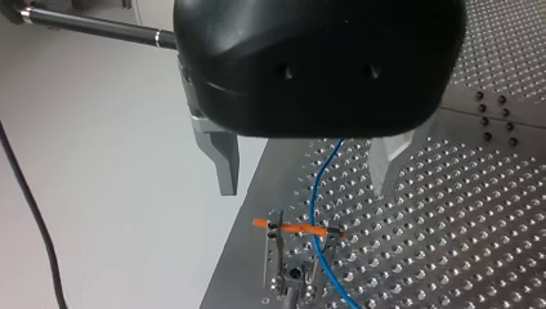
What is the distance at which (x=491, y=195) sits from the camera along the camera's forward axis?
0.41 m

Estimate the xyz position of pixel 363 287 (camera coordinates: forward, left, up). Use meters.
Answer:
(0.331, -0.073, -0.102)

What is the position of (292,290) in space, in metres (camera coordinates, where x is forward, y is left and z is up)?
(0.208, -0.008, -0.066)

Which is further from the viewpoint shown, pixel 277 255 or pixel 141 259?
pixel 141 259

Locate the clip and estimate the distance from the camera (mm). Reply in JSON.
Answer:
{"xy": [300, 229], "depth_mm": 172}

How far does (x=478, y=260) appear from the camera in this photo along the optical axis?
0.36 metres

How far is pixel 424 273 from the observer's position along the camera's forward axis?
1.128 feet

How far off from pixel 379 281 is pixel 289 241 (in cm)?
8.5

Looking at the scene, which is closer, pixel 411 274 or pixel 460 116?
pixel 411 274

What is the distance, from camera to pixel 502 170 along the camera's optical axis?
441mm

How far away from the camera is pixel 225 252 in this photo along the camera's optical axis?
1.142 feet

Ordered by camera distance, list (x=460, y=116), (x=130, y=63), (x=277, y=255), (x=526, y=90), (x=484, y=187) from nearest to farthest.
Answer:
(x=277, y=255) → (x=484, y=187) → (x=460, y=116) → (x=526, y=90) → (x=130, y=63)

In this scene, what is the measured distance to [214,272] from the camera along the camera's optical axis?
33.5cm

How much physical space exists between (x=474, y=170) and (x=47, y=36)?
2057 mm

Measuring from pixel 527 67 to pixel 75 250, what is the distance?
2.215 ft

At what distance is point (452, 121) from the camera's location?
0.50 metres

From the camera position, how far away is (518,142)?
47.5 cm

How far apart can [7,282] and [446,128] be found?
20.09 inches
